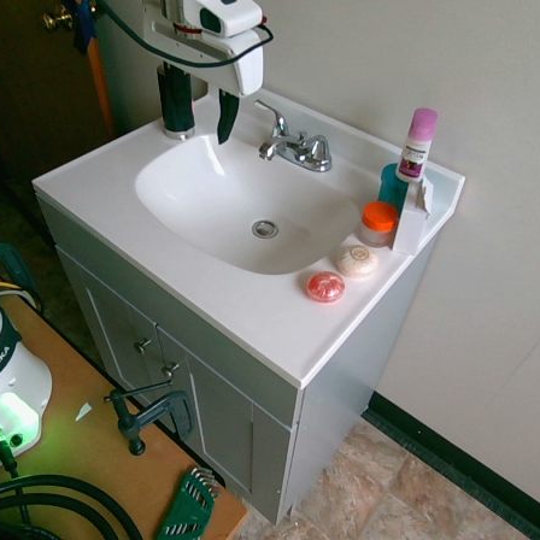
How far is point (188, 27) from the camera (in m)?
0.58
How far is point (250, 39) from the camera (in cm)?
56.6
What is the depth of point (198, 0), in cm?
54.0
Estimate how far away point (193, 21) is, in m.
0.56
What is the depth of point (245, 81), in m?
0.58
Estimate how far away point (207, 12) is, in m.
0.54
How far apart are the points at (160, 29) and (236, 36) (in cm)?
14.3
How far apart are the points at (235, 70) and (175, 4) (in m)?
0.10
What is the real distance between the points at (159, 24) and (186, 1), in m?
0.10
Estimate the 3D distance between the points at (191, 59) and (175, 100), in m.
0.10
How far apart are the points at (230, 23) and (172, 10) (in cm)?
8.1
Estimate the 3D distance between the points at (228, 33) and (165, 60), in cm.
16.7
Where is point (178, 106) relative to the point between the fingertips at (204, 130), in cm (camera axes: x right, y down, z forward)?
-3.7, -3.4, -0.8
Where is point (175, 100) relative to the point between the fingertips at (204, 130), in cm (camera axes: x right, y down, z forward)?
-4.2, -4.2, -1.0
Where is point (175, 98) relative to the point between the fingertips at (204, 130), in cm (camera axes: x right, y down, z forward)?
-4.1, -4.5, -1.4
